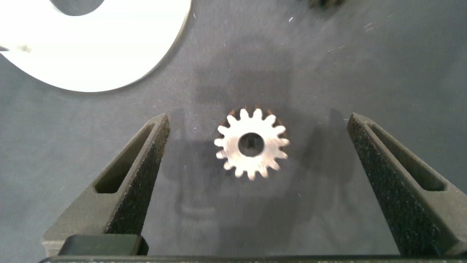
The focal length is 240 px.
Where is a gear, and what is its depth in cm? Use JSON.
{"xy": [252, 143], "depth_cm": 14.6}
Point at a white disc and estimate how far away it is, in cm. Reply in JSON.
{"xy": [95, 50], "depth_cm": 14.4}
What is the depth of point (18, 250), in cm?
19.3
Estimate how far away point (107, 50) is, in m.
0.144
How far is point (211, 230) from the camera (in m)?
0.177
